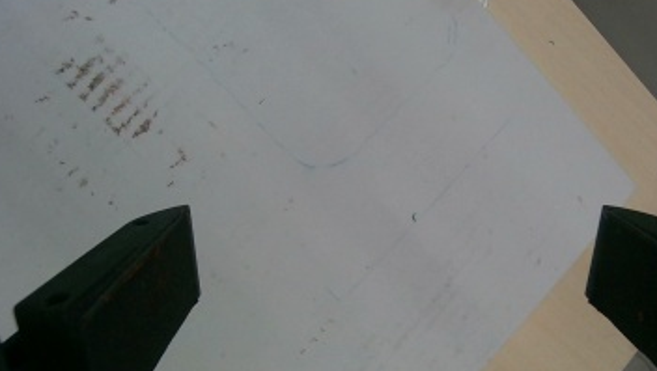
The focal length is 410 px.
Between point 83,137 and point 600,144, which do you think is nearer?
point 83,137

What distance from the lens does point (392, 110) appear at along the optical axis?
12.56 inches

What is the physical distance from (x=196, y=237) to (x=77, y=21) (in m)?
0.173

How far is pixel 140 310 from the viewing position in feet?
0.237

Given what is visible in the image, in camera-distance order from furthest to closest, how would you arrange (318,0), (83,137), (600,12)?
(600,12), (318,0), (83,137)

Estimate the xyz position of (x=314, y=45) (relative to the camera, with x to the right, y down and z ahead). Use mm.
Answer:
(-10, -107, 315)

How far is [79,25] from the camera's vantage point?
0.297 metres

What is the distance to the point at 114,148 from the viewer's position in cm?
29.4

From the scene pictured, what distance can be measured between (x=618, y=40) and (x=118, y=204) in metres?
1.334

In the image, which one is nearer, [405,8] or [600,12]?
[405,8]

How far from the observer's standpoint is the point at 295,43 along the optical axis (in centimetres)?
31.4

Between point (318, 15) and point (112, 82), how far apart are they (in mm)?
157

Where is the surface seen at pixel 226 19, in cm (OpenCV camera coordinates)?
(-7.5, -12.3, 30.9)

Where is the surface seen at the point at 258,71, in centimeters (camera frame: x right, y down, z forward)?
(-5.2, -8.5, 30.9)

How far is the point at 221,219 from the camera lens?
0.299m

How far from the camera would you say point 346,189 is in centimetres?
31.1

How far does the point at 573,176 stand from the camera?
0.334m

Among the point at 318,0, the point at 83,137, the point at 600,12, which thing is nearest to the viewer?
the point at 83,137

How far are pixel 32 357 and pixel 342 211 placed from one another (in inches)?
10.08

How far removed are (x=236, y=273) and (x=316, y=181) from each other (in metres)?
0.089

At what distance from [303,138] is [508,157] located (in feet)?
0.556

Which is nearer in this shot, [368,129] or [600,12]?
[368,129]

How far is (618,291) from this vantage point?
0.266ft
